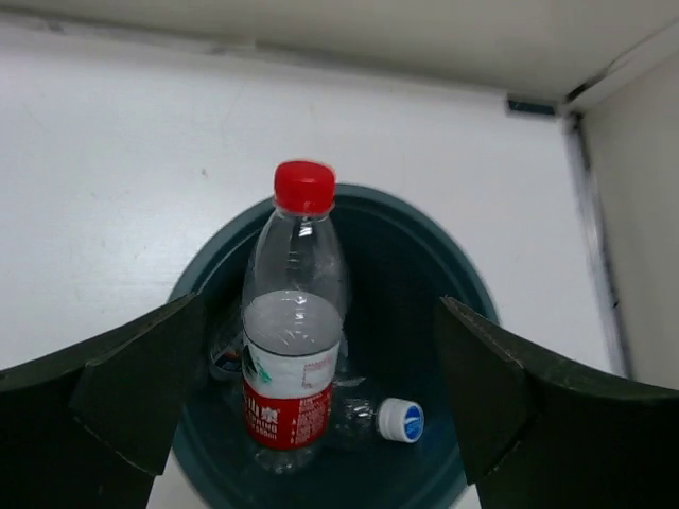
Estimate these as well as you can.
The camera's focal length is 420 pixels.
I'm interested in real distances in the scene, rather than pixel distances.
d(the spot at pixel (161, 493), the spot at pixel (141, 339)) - 16.2 inches
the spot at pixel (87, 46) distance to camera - 19.5 inches
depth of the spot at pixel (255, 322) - 9.7 inches
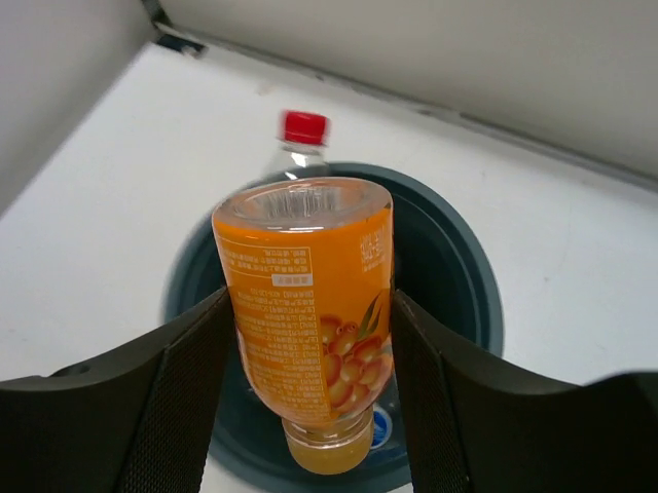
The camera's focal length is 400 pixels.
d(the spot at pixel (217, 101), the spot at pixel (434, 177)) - 15.1 inches
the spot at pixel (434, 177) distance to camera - 22.6 inches
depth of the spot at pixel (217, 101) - 26.7 inches
